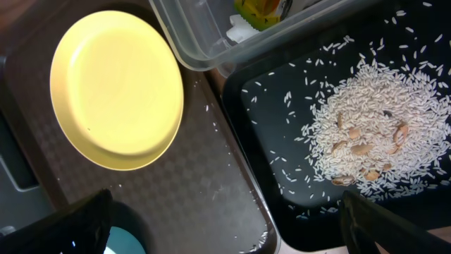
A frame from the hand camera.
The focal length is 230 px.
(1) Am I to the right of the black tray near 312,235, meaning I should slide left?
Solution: no
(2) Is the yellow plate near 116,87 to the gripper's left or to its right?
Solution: left
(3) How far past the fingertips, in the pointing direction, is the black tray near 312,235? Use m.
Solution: 0.104 m
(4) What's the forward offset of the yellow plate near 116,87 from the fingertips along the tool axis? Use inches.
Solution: 8.1 in
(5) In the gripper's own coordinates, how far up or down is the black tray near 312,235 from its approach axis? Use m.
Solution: down 0.139 m
